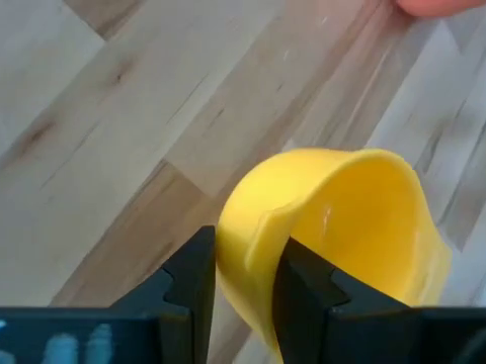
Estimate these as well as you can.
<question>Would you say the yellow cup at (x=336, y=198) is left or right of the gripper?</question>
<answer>right</answer>
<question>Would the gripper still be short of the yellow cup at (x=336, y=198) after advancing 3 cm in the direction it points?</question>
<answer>no</answer>
